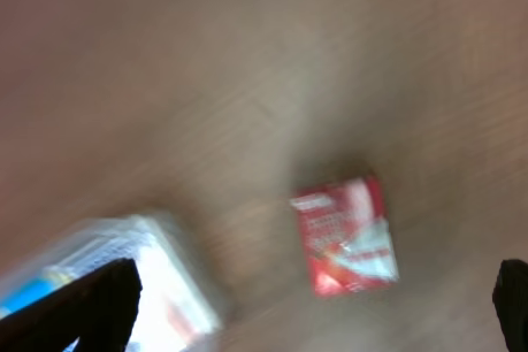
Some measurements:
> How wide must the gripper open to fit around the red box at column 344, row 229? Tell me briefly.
The breadth of the red box at column 344, row 229 is about 7.1 cm.
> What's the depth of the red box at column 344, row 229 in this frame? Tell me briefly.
In camera coordinates, the red box at column 344, row 229 has a depth of 31.4 cm.
